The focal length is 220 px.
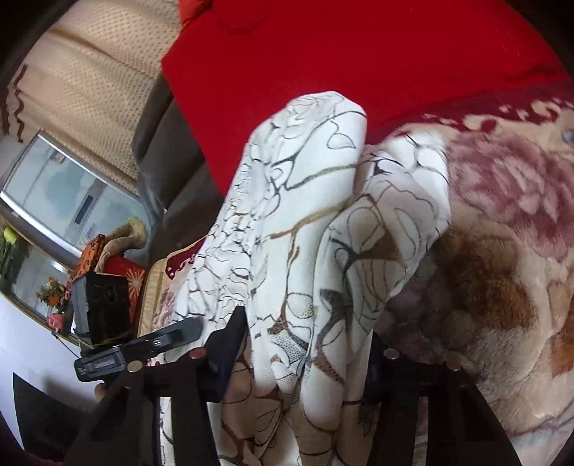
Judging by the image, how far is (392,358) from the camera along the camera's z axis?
0.075m

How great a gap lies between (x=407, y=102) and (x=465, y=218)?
9.07 inches

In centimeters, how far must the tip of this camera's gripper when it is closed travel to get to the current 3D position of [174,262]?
70.0

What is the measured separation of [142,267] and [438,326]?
0.941m

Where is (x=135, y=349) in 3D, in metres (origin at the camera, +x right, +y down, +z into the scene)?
(-0.115, 0.073, 0.120)

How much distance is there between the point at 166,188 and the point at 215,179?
1.204ft

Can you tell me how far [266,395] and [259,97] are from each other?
43.0 cm

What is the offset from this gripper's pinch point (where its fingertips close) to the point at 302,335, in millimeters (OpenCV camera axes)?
(3, -5, -52)

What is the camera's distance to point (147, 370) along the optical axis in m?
0.068

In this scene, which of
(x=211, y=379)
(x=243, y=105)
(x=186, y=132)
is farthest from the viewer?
(x=186, y=132)

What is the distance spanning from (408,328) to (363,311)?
0.072 metres

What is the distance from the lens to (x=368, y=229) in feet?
0.231

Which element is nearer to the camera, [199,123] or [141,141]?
[199,123]

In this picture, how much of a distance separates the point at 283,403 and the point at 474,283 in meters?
0.123

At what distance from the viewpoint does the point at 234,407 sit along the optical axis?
0.073m

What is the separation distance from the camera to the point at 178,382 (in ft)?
0.200

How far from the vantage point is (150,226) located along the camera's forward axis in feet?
3.042

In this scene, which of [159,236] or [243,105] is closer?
[243,105]

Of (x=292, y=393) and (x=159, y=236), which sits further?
(x=159, y=236)

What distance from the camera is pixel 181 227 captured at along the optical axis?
0.675m

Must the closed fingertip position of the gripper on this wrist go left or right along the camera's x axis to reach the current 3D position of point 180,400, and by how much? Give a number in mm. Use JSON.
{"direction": "left", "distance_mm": 37}

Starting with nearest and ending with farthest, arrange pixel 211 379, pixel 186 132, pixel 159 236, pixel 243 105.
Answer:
1. pixel 211 379
2. pixel 243 105
3. pixel 186 132
4. pixel 159 236

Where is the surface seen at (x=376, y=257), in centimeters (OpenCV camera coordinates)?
(2.9, 0.2, 7.0)

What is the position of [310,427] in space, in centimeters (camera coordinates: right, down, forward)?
(0.8, 6.6, 6.2)

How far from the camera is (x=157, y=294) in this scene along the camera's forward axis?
27.79 inches

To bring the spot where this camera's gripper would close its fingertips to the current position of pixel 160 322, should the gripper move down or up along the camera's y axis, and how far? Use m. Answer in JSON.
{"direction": "down", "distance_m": 0.167}

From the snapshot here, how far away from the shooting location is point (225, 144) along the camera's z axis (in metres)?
0.405
